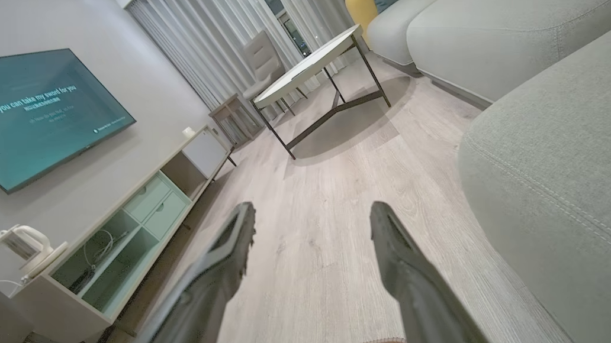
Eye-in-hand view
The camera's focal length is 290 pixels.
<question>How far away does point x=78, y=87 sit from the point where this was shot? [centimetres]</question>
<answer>246.3</answer>
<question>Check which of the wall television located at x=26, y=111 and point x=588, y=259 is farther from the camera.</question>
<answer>wall television located at x=26, y=111</answer>
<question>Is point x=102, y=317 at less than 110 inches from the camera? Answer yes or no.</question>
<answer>yes</answer>
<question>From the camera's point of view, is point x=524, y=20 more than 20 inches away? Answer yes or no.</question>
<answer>yes</answer>
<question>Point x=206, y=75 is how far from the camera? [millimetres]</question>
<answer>4104</answer>
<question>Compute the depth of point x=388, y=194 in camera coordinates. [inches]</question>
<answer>41.2</answer>
